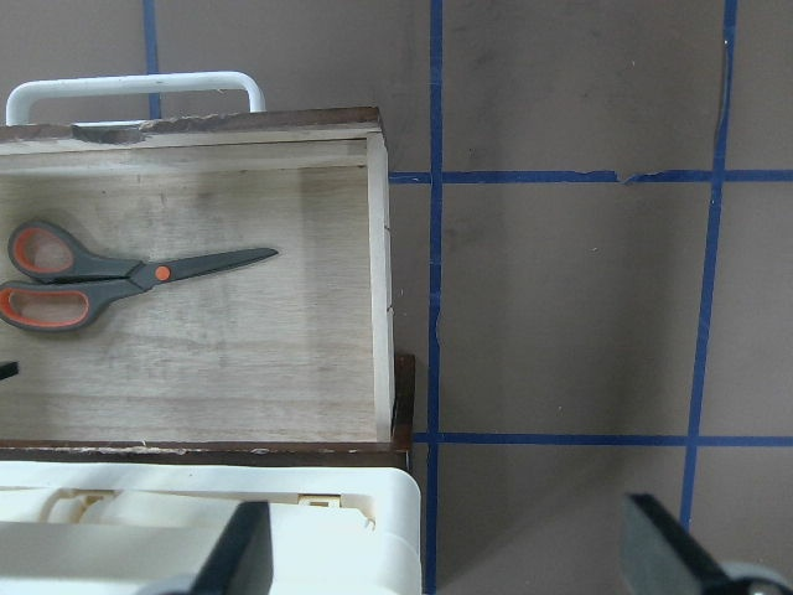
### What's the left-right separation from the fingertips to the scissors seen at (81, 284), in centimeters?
left by 23.3cm

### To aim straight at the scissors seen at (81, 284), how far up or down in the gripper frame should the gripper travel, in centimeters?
up by 4.3cm

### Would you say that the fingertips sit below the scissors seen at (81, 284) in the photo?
yes

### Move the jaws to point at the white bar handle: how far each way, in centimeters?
left by 24.8cm; up by 16.7cm

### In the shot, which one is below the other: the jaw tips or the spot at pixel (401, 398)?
the jaw tips

